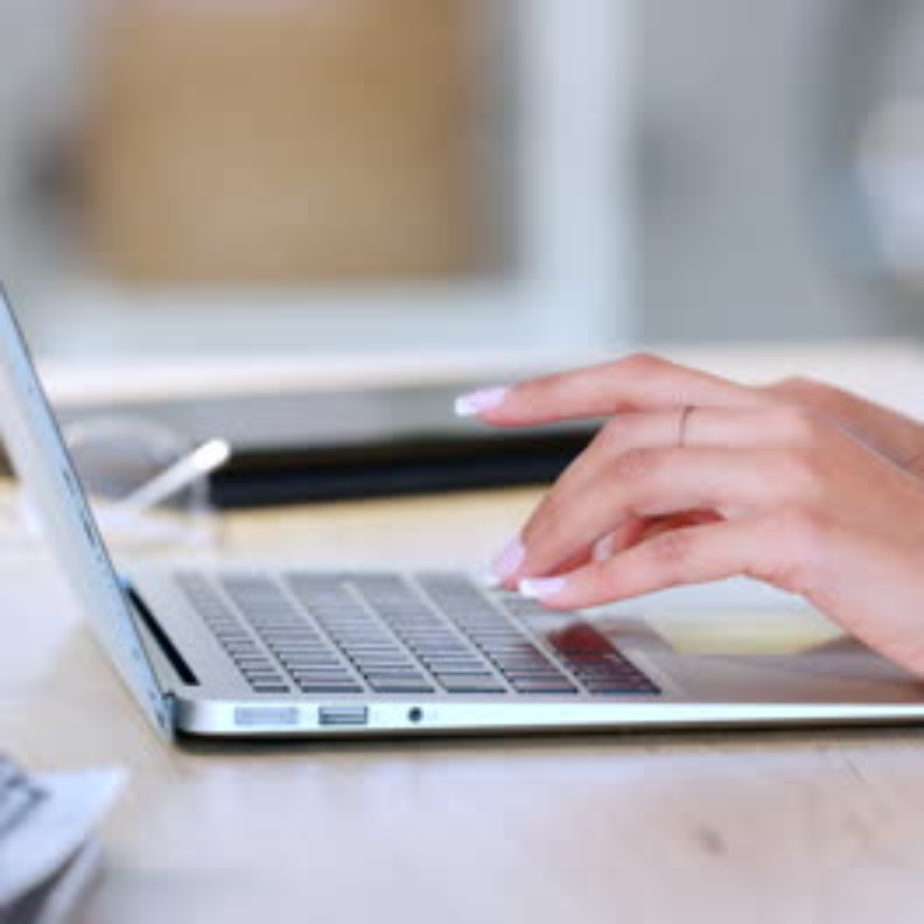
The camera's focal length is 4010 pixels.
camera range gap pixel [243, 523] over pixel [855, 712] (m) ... 0.352
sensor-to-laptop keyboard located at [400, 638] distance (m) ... 1.091
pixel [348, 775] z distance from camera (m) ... 0.996
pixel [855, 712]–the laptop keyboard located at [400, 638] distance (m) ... 0.134
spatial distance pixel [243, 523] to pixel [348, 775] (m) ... 0.404
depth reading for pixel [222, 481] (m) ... 1.382
